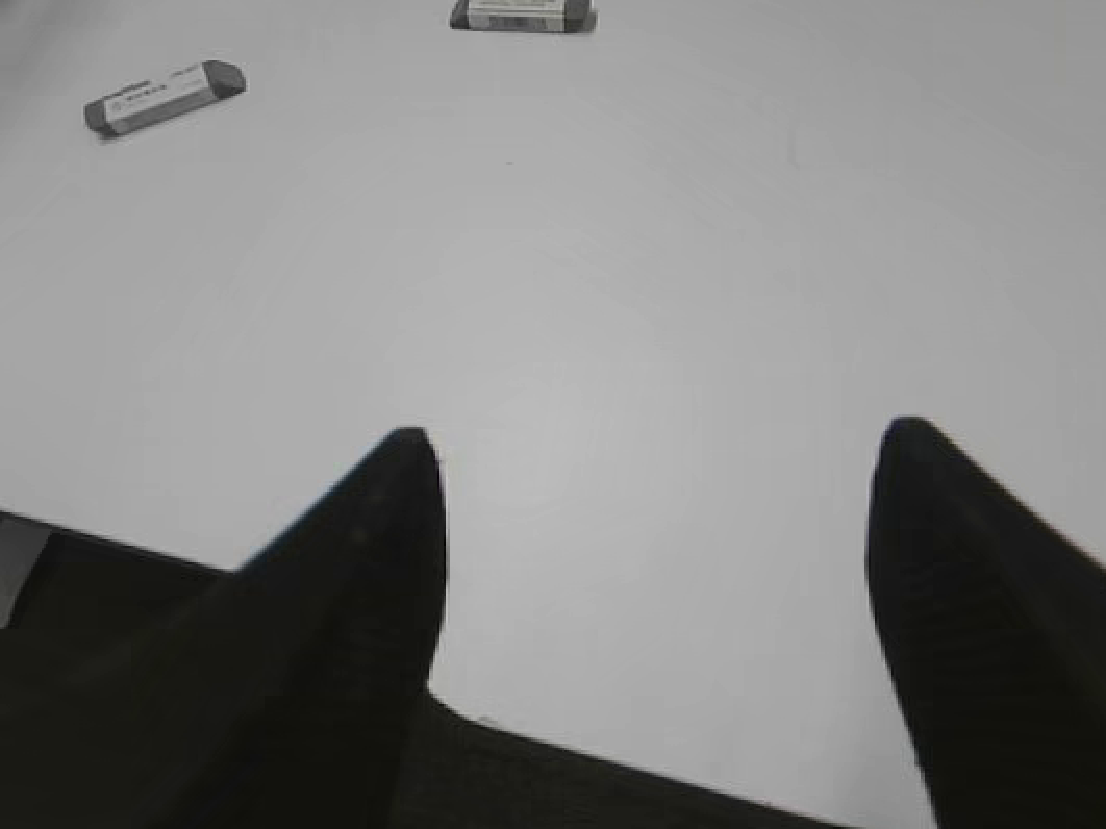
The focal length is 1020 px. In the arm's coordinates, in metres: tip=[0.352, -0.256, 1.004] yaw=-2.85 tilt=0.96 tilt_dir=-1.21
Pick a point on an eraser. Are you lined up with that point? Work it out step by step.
Eraser: pixel (200, 84)
Spot straight below the gripper: (723, 739)
Gap right in the image ≈ -0.213 m
Gap up in the image ≈ 0.263 m
Image right, in the arm's axes = (cos(yaw), sin(yaw)) = (cos(-2.85), sin(-2.85)) = (-0.958, -0.287)
Image up, in the arm's axes = (-sin(yaw), cos(yaw)) = (0.287, -0.958)
Move = gap right × image right + gap up × image up = -0.213 × (-0.958, -0.287) + 0.263 × (0.287, -0.958) = (0.280, -0.191) m
Goal = tip + move = (0.352, -0.256) + (0.280, -0.191) = (0.632, -0.447) m
Distance to move = √(0.280² + (-0.191)²) = 0.339 m
Lined up (within 0.02 m)? 0.339 ≥ 0.02, so no
